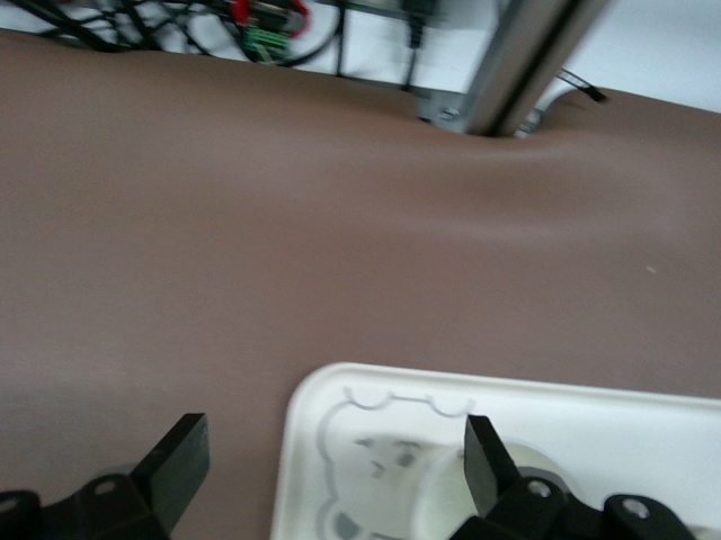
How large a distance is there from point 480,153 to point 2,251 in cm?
32.1

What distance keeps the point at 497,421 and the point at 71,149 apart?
1.083ft

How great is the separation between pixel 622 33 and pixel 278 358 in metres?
0.399

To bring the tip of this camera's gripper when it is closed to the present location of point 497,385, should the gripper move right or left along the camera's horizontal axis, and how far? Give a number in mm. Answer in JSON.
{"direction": "right", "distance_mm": 92}

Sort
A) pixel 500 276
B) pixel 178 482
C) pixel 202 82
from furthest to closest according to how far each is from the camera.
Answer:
pixel 202 82, pixel 500 276, pixel 178 482

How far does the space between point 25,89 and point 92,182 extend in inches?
3.58

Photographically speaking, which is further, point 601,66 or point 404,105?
point 601,66

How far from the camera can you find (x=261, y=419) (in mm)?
253

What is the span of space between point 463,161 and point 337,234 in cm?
10.8

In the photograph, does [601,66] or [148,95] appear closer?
[148,95]

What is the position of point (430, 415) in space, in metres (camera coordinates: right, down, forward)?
(0.040, 0.084, 0.260)

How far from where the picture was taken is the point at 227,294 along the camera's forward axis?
0.897 feet

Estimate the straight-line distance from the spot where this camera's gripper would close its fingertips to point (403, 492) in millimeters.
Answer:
107

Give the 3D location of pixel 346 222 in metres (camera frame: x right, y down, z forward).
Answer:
(-0.012, -0.036, 0.296)

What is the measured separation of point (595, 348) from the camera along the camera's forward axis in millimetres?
286

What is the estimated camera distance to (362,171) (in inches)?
12.17

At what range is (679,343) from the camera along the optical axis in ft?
0.962

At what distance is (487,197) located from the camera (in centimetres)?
31.2

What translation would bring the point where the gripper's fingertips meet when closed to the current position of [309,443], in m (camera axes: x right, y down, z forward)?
(-0.021, 0.034, 0.084)

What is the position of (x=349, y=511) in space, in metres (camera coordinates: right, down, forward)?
(-0.008, 0.131, 0.240)

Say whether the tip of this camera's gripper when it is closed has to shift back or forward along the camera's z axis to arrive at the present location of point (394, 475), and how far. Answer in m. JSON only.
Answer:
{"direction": "forward", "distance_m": 0.084}

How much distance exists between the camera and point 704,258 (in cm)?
31.6

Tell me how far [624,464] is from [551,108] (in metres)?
0.253

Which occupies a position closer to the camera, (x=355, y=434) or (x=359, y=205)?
(x=355, y=434)

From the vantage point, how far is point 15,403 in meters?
0.243

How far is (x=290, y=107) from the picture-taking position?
320 millimetres

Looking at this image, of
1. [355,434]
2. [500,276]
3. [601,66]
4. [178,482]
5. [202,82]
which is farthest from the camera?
[601,66]
